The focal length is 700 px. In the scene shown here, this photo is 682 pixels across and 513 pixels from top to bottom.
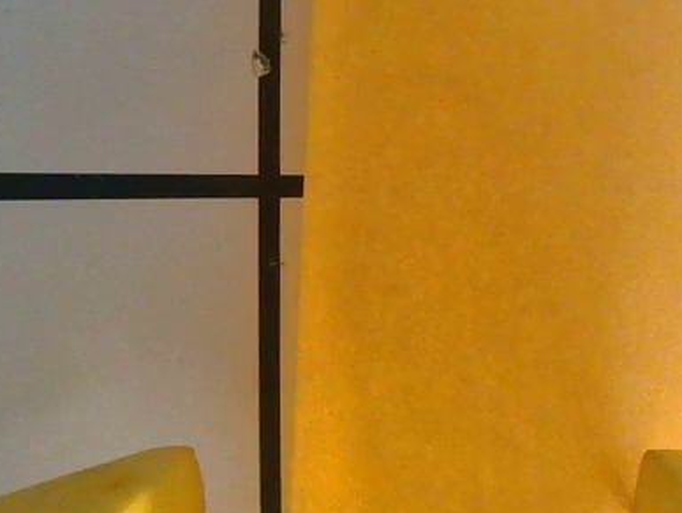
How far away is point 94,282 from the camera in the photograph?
11.3 centimetres

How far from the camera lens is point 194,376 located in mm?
122

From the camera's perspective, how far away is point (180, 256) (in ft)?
0.39

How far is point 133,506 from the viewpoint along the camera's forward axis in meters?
0.08

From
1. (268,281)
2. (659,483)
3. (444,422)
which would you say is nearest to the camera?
(659,483)

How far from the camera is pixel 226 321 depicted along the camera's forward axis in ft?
0.40

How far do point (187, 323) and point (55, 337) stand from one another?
20 mm

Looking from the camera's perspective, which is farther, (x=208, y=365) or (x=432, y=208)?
(x=208, y=365)

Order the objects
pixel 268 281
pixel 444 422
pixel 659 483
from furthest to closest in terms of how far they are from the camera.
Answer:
1. pixel 268 281
2. pixel 444 422
3. pixel 659 483

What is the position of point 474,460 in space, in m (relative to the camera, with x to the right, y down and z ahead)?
(0.020, 0.031, 0.105)

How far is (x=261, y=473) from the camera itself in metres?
0.13

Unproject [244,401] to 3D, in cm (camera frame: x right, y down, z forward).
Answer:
(-1.7, 2.5, 12.6)

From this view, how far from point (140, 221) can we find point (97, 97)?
0.02m

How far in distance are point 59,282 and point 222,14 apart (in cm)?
5.0

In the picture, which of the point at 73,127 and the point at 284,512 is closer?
the point at 73,127

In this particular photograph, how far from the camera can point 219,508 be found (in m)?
0.13

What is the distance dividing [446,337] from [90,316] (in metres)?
0.06

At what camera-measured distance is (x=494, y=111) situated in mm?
99

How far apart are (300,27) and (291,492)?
0.278ft

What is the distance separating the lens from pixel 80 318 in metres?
0.11

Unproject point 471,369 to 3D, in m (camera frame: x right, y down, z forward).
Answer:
(0.019, 0.017, 0.103)

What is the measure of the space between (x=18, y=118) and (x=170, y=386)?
4.8cm
